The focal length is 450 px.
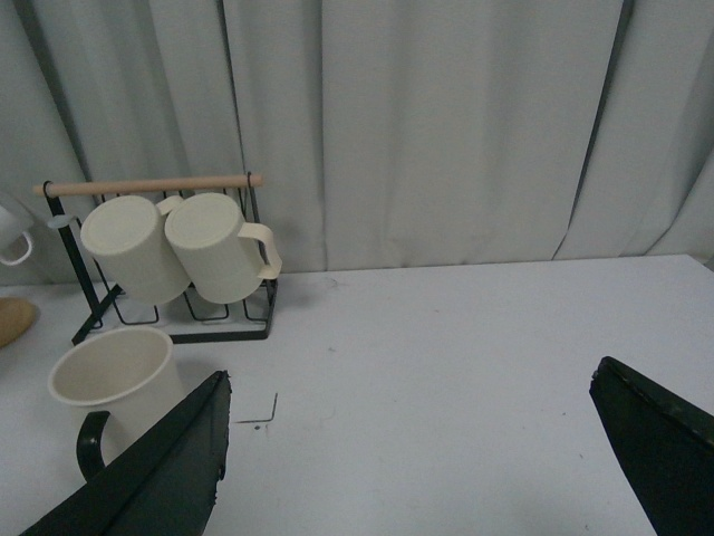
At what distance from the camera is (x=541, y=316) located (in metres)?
0.549

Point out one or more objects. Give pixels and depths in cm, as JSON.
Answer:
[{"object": "white table", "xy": [470, 369], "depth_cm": 47.2}]

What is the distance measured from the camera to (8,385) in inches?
18.31

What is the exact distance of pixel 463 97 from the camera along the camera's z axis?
500 mm

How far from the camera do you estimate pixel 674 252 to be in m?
0.664

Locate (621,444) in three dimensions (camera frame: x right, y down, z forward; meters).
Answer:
(0.054, 0.035, 0.090)

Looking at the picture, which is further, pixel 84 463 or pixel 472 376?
pixel 472 376

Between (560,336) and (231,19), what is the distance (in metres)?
0.490

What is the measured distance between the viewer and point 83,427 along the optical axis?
0.319m

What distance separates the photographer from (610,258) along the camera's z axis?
26.29 inches

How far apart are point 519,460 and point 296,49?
44.8 centimetres

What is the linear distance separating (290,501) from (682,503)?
1.067 ft

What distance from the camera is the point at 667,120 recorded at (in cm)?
51.7

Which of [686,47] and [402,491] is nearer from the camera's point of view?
[402,491]

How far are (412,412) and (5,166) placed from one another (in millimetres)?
545

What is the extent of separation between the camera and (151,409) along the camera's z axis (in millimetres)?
353

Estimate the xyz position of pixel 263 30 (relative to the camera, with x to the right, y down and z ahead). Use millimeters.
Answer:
(-94, -244, 443)

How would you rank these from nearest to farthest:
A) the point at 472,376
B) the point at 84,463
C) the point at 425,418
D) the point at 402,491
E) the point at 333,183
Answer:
1. the point at 84,463
2. the point at 402,491
3. the point at 425,418
4. the point at 472,376
5. the point at 333,183
